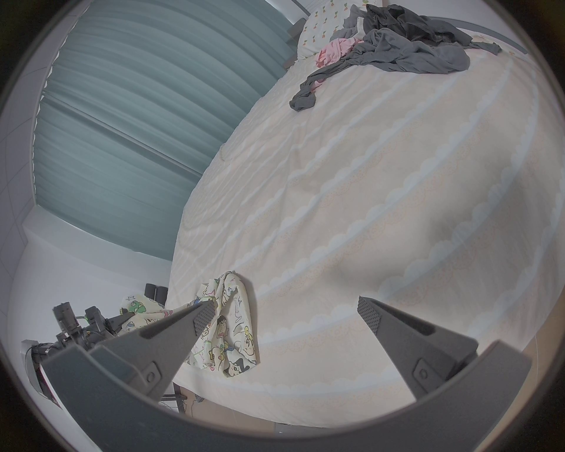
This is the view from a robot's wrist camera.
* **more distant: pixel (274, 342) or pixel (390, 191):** Pixel (274, 342).
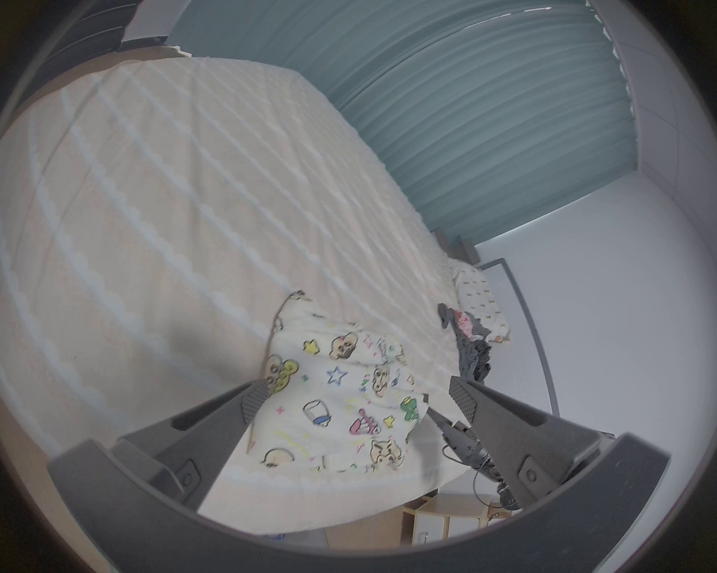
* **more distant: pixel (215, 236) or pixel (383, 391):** Pixel (383, 391).
